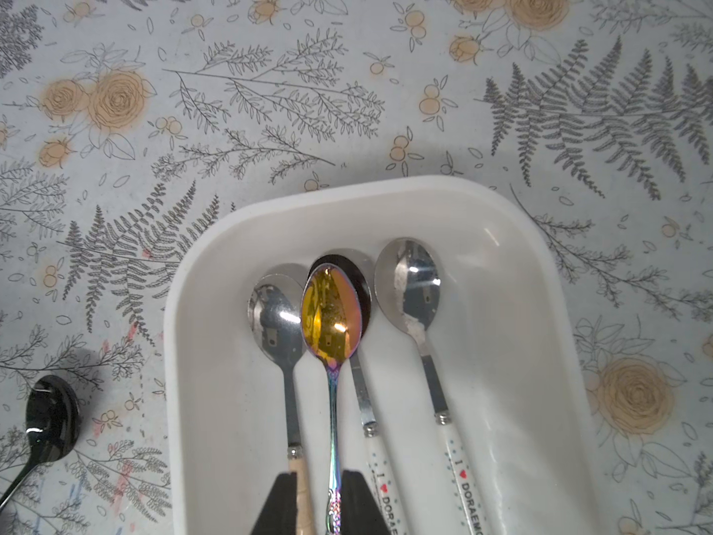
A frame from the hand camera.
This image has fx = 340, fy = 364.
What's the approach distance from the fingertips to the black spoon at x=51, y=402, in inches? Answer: 3.0 inches
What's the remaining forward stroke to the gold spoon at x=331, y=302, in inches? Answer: 3.8 inches
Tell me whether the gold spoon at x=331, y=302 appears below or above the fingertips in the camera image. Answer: Above
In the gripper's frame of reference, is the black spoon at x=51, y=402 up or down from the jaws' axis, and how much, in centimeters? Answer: Down by 4.2 centimeters
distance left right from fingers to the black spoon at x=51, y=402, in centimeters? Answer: Left by 14.8 centimeters
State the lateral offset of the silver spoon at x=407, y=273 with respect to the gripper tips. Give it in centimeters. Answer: Right by 4.7 centimeters
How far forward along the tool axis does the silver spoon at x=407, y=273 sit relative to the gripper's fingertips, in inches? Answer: 4.2 inches
